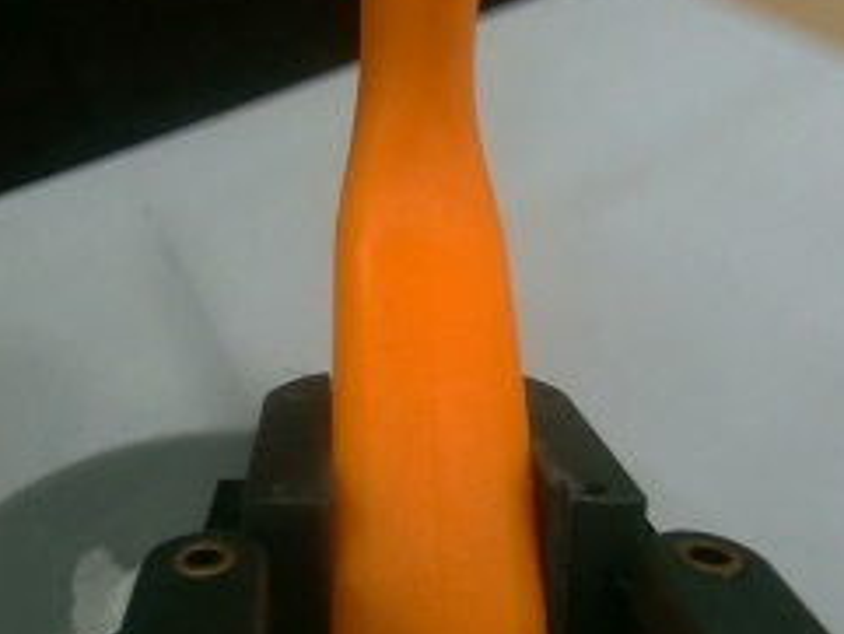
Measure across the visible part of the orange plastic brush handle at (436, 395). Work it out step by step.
Actual size ~ 2.2 cm
Opposite edges: (334, 395), (523, 395)
Size in the image = 523 - 334 = 189 px
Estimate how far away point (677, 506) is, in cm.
20.6
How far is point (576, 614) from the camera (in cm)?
7.7
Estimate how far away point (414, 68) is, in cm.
10.4
